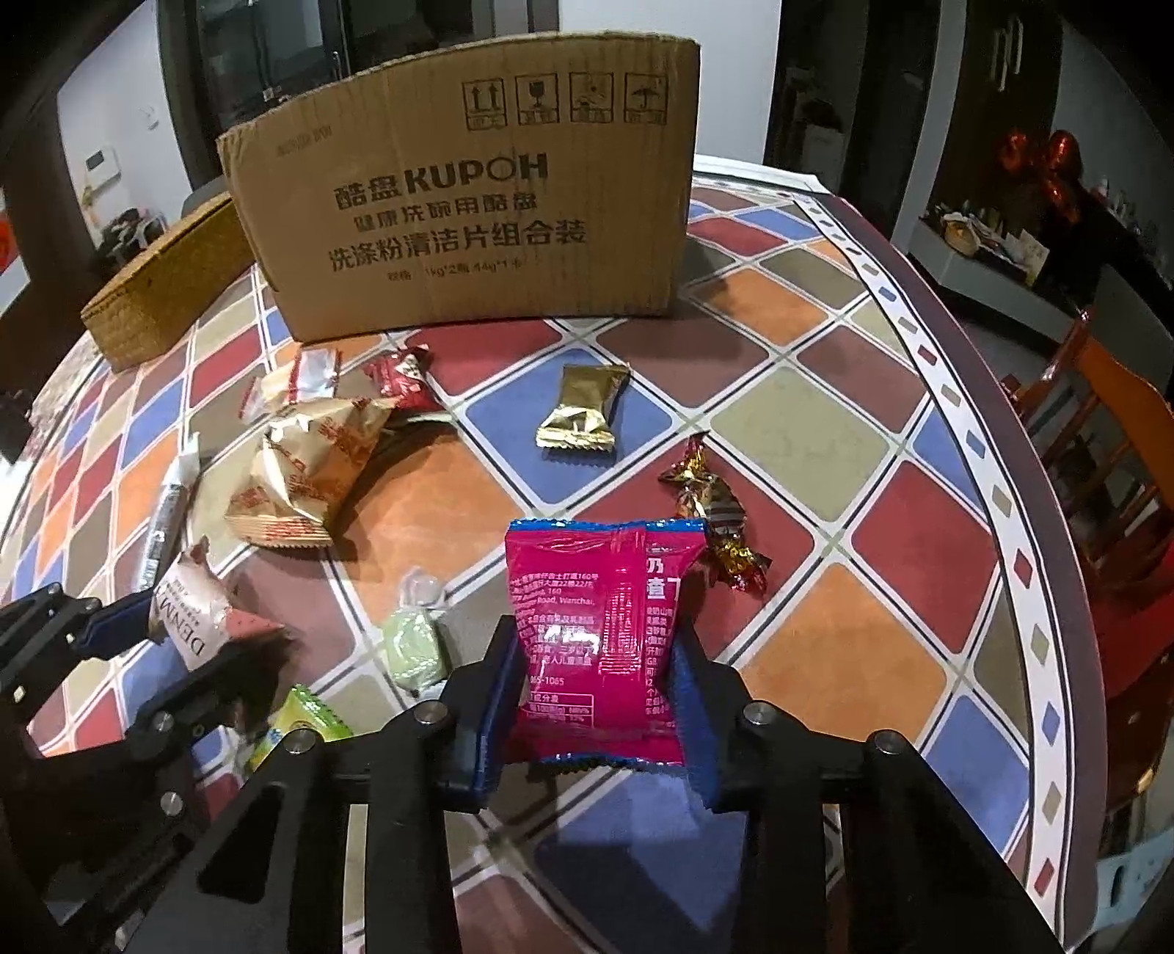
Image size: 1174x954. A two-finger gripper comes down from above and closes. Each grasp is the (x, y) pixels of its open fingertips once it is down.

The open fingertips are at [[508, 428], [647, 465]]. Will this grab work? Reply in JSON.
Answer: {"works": true}

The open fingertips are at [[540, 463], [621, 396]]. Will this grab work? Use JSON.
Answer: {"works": false, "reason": "finger_hits_object"}

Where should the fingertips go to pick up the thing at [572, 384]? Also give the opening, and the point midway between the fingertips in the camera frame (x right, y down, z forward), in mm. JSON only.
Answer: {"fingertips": [[531, 399], [641, 412]], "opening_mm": 47, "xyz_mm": [-3, -42, 186]}

